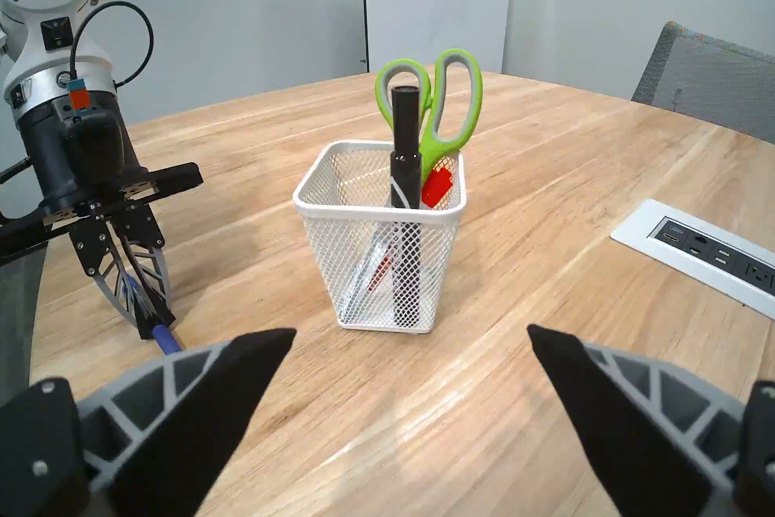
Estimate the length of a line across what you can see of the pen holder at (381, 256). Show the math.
Actual size ~ 13.5 cm
Edge pixels: (369, 329), (383, 142)
Apparent size = sqrt((383 - 369)**2 + (329 - 142)**2) = 188 px
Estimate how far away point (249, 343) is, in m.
0.095
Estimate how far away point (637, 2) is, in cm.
207.2
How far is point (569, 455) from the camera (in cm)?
19.8
